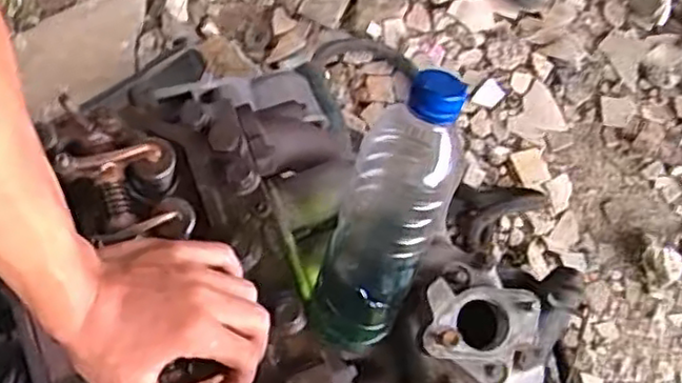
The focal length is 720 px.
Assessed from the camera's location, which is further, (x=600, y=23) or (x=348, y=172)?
(x=600, y=23)

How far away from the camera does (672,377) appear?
1095mm

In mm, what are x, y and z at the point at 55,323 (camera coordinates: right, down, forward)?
(-158, 73, 400)

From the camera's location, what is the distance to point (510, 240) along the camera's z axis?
45.58 inches

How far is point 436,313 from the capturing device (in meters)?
0.504

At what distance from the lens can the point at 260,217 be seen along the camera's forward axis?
0.551m

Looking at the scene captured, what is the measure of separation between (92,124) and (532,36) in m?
0.955

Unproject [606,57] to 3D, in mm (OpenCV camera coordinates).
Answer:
(461, -233, 1254)

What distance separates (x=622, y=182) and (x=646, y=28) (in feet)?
0.963

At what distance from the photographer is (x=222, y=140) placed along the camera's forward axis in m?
0.542

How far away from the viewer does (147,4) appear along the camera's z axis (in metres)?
1.238

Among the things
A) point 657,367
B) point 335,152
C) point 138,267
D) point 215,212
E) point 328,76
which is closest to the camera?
point 138,267

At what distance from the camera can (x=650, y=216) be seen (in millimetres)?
1173

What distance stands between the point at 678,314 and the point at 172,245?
36.46 inches

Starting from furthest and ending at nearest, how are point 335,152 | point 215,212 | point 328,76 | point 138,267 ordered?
point 328,76
point 335,152
point 215,212
point 138,267

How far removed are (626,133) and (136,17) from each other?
85.6 cm

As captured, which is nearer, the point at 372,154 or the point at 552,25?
the point at 372,154

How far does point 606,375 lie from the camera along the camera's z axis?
3.564 feet

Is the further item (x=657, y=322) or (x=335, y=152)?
(x=657, y=322)

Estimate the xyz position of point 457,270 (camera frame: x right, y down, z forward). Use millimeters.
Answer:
(84, 57, 520)

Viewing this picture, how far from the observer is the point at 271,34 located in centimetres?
125.3

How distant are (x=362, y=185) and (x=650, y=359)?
0.801m

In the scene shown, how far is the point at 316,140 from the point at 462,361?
0.221 metres
